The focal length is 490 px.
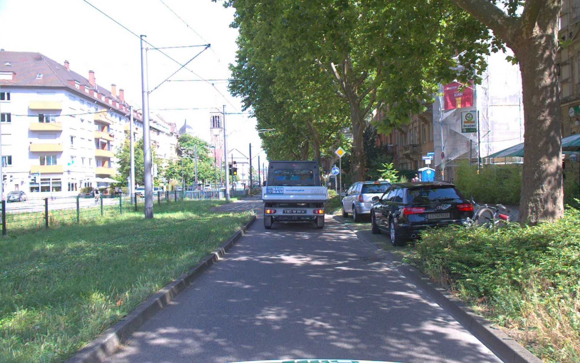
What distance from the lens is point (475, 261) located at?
21.2ft

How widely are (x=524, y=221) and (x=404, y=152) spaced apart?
50.4m

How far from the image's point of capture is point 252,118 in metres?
50.7

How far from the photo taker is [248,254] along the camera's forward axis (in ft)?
35.4

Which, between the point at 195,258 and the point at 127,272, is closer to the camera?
the point at 127,272

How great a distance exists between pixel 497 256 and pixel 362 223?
11811mm

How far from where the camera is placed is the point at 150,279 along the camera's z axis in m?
6.64

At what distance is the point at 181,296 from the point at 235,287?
2.90 feet

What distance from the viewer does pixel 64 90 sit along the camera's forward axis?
70307 mm

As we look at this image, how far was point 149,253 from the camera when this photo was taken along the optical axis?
34.7ft

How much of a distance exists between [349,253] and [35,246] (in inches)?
324

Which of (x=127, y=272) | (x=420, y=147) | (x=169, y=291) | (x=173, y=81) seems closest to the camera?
(x=169, y=291)

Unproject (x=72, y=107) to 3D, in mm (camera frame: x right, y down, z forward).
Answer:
(-33497, -10215, 73441)

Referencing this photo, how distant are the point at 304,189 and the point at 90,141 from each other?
7340cm

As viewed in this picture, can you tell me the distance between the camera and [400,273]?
850 cm

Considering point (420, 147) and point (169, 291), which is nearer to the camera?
point (169, 291)

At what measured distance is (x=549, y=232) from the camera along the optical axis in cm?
651

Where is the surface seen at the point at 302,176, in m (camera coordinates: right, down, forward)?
(0.27, -0.06, 17.55)

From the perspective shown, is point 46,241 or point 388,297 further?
point 46,241

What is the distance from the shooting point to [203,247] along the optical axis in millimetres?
10982

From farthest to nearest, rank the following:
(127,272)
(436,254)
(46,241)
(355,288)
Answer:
(46,241) > (127,272) > (436,254) > (355,288)

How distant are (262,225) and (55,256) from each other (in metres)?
8.22

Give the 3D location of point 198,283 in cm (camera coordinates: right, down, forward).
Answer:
(-150, 157, 766)
